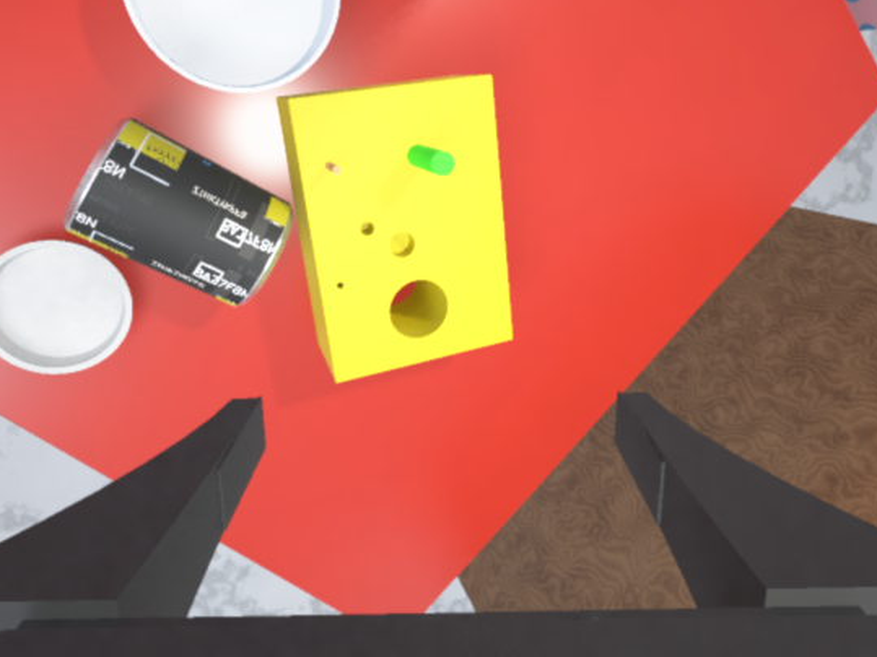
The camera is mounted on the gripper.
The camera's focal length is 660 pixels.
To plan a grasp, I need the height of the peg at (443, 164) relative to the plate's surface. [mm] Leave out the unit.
47
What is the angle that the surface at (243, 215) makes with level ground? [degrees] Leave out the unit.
34
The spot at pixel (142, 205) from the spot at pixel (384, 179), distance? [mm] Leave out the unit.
136
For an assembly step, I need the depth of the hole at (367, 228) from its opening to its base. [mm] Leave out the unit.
17
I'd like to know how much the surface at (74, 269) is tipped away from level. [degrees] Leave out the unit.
0
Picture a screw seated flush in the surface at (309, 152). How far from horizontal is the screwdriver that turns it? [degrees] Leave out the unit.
90
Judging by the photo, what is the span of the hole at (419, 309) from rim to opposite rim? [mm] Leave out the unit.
40
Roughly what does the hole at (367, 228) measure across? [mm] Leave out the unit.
9
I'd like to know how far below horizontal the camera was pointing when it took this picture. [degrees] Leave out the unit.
62
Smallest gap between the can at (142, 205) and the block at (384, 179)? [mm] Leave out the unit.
5
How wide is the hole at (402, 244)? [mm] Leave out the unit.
17
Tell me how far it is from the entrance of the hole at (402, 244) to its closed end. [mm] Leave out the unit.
14
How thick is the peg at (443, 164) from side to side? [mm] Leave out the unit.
14
